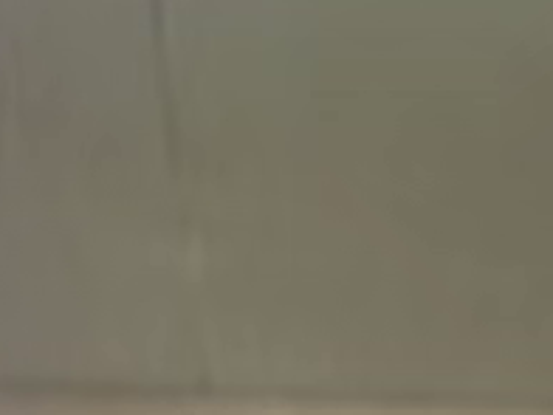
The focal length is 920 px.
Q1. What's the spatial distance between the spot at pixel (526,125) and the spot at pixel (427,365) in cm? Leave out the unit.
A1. 18.2

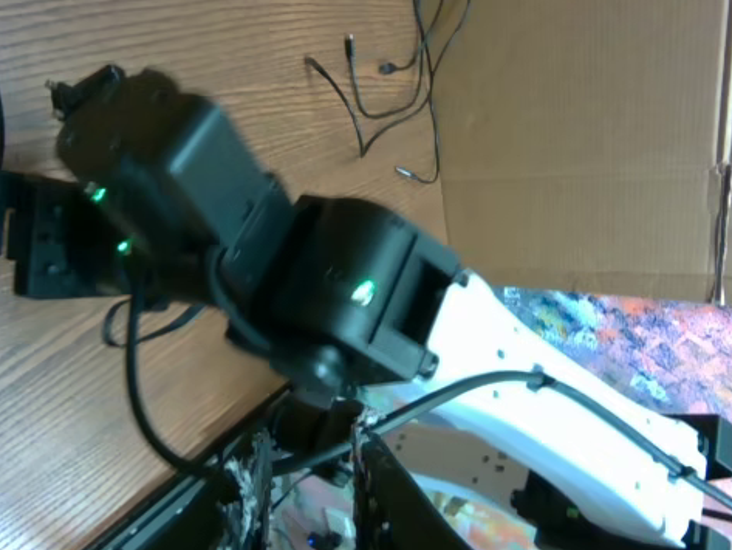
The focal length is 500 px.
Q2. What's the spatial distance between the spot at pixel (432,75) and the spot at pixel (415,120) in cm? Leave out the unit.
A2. 9.8

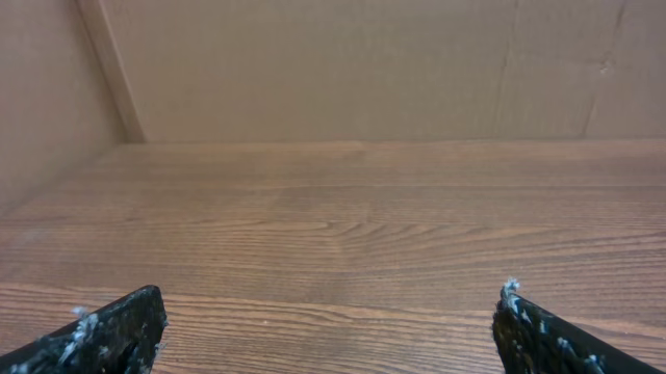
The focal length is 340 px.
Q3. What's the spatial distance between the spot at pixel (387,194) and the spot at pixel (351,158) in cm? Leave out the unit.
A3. 12.7

